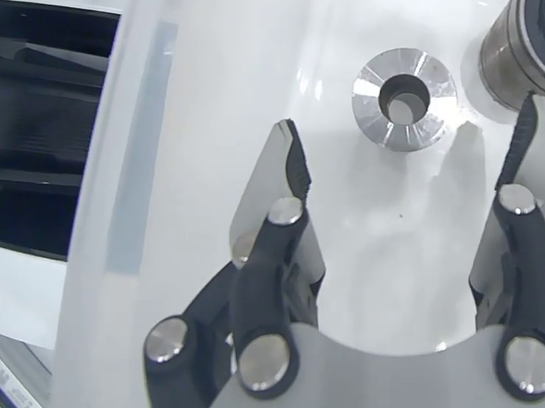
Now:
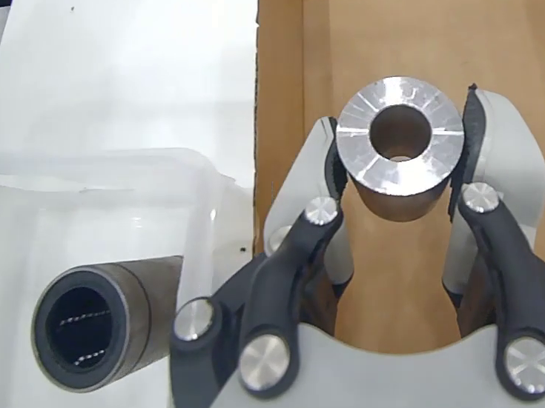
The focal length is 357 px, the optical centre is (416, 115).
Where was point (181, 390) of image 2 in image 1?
on the gripper
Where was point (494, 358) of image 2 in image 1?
on the gripper
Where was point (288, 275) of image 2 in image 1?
on the gripper
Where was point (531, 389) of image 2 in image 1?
on the gripper
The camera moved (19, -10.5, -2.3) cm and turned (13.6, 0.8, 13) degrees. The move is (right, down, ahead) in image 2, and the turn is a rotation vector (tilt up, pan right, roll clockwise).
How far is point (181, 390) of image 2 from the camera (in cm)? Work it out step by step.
In image 1: it moves with the camera, so can't triangulate
Depth ≈ 5.8 cm
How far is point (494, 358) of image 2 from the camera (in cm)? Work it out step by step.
In image 1: it moves with the camera, so can't triangulate
Depth ≈ 5.8 cm
